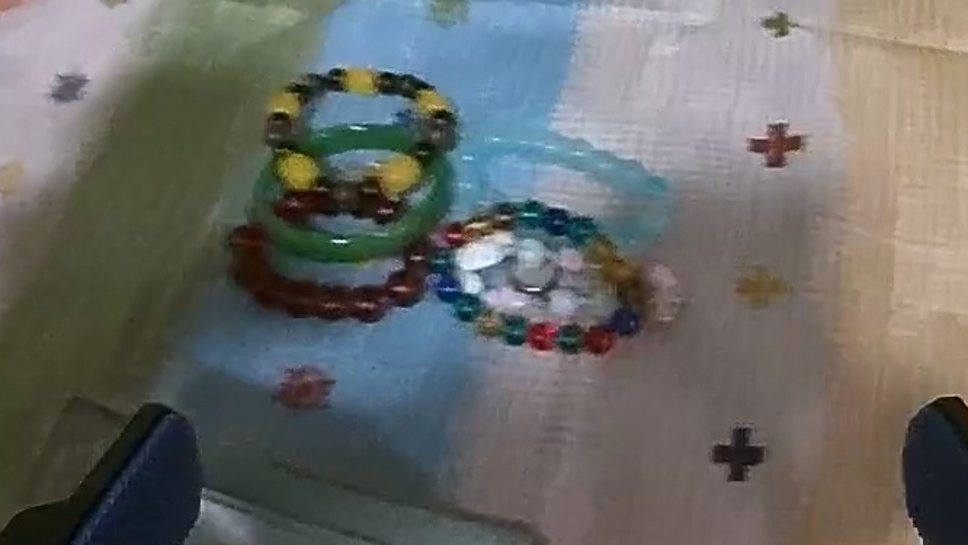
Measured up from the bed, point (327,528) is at 0.07m.
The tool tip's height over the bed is 0.13m.
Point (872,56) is 0.00m above the bed.
